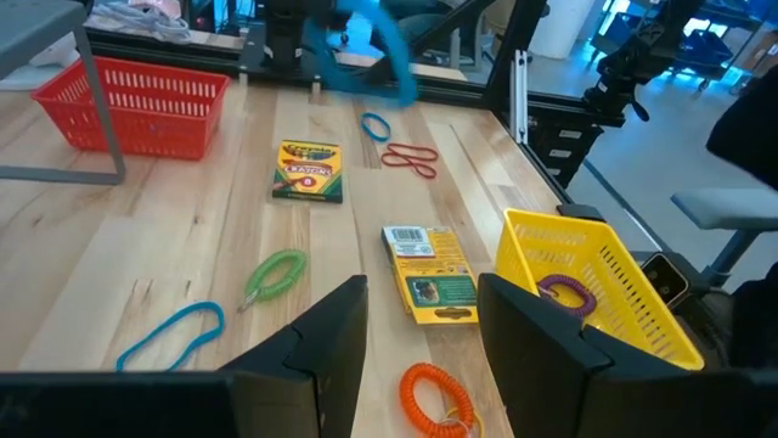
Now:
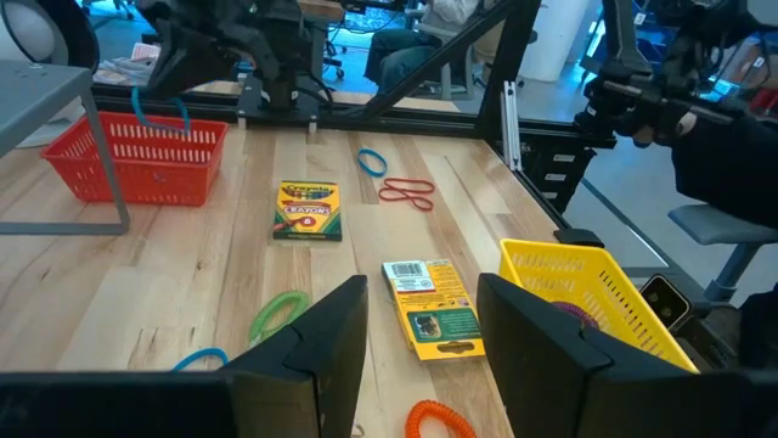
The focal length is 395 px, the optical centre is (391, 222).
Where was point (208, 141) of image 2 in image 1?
[207, 94]
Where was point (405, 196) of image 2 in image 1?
[408, 162]
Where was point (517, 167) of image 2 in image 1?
[523, 140]
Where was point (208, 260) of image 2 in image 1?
[205, 215]
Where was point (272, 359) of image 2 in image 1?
on the gripper
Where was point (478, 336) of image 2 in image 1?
[476, 303]
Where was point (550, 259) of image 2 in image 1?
[552, 232]
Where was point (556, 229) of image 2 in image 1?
[558, 203]
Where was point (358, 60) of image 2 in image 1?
[363, 26]
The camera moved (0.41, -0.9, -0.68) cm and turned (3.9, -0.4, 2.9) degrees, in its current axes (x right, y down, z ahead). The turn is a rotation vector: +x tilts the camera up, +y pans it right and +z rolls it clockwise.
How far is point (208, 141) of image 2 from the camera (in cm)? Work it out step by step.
In image 1: (207, 94)
Lens distortion: small
With the camera's turn undone = (207, 94) rotated by (-3.9, 0.4, -2.9) degrees = (208, 133)
Parallax in y = 133 − 141 = -8 px, too small to triangulate
Depth by eye ≈ 48.7 cm
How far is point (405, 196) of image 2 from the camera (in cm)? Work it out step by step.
In image 1: (408, 162)
Lens distortion: small
With the camera's turn undone = (408, 162) rotated by (-3.9, 0.4, -2.9) degrees = (408, 188)
Parallax in y = 188 − 196 = -8 px, too small to triangulate
Depth by eye ≈ 51.5 cm
